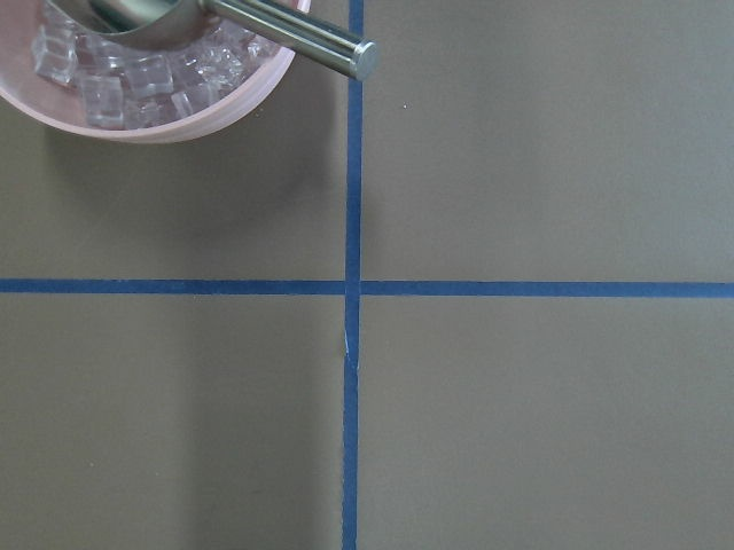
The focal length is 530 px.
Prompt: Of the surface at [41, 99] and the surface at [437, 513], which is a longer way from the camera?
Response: the surface at [437, 513]

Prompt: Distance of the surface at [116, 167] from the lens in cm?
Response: 37.2 cm

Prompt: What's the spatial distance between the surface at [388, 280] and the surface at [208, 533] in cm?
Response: 21.2 cm

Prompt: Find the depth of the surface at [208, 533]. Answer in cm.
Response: 36.2 cm

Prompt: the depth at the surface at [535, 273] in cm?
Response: 36.1 cm

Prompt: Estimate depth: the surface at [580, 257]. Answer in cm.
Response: 36.0 cm

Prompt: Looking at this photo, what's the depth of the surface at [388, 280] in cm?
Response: 36.4 cm

